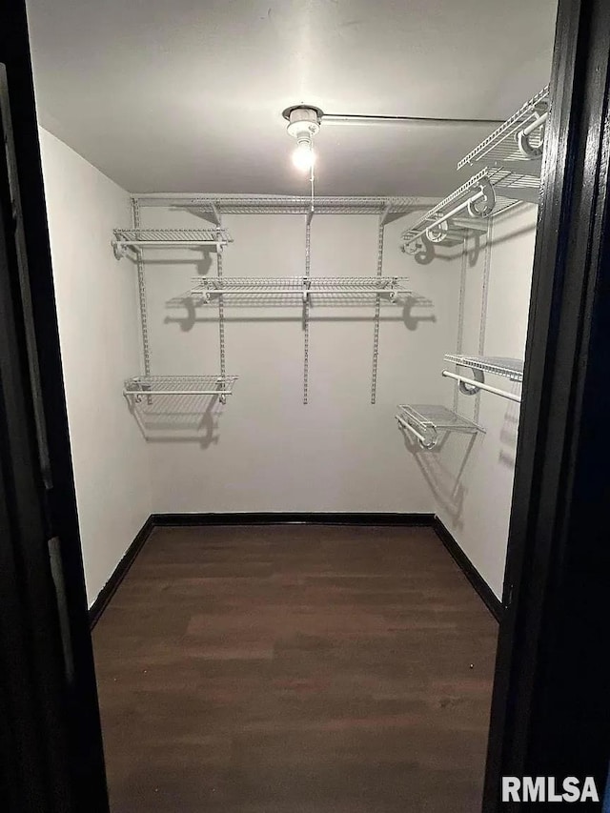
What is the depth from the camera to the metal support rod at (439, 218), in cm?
207.0
